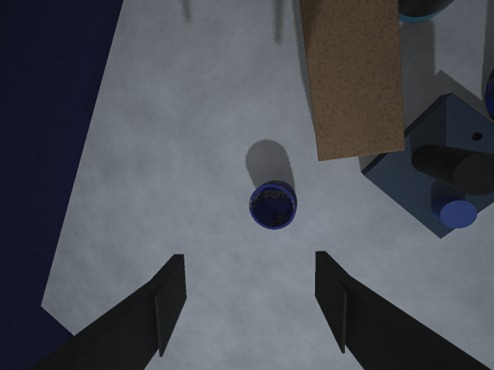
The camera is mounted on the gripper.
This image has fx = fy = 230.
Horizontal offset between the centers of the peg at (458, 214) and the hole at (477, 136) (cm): 5.8 cm
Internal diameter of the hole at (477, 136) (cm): 0.7 cm
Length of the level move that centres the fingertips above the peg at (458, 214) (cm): 13.2 cm
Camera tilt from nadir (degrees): 23°
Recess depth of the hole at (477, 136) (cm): 1.0 cm
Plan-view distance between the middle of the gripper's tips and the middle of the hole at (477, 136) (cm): 15.3 cm
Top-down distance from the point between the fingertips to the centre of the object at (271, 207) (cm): 1.2 cm
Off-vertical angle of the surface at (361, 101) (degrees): 90°
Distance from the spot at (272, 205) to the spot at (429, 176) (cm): 13.8 cm
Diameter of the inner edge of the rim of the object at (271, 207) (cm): 4.0 cm
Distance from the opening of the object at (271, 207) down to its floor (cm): 3.3 cm
